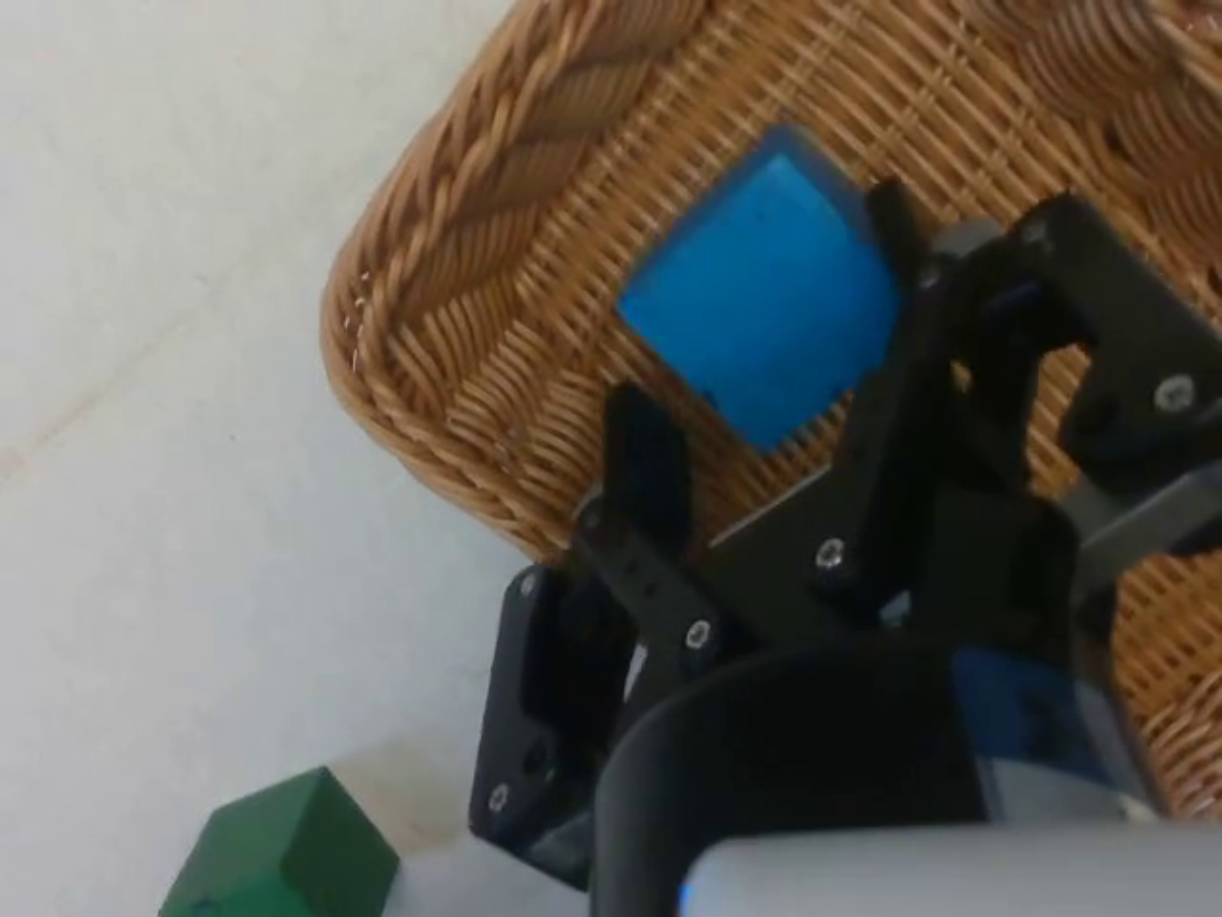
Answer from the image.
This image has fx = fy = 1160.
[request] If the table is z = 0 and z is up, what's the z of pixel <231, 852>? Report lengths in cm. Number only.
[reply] 3.0
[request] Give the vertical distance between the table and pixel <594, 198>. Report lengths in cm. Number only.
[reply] 1.5
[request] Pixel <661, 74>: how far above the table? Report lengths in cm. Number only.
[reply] 1.7
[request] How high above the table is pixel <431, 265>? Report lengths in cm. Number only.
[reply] 5.6
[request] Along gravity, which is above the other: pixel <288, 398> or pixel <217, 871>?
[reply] pixel <217, 871>
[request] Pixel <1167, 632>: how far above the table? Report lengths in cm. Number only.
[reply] 1.6
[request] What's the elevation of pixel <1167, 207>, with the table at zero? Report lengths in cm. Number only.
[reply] 2.1
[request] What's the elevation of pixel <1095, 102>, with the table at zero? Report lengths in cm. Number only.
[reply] 2.9
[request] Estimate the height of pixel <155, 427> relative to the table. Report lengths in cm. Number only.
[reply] 0.0
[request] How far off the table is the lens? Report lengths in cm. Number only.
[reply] 31.1
